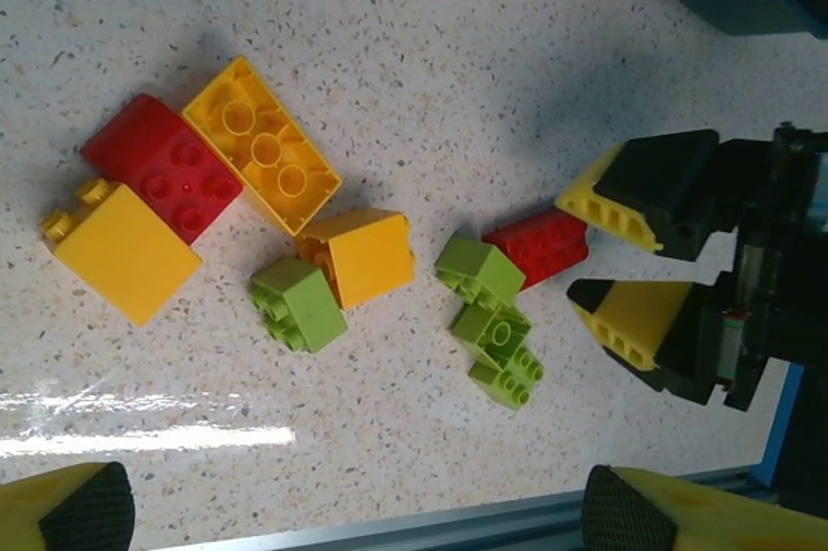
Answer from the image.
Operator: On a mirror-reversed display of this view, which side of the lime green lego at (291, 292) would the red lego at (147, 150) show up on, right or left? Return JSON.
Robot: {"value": "right"}
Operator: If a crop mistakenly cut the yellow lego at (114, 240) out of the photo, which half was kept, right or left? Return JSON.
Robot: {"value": "right"}
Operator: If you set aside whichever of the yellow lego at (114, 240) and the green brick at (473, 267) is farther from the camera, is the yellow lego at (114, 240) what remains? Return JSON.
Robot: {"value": "yes"}
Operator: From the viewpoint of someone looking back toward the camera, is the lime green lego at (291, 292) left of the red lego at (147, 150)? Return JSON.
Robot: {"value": "yes"}
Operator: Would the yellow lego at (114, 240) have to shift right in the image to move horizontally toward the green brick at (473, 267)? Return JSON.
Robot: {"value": "yes"}
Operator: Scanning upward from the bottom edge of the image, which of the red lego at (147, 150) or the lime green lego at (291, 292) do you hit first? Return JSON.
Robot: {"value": "the lime green lego"}
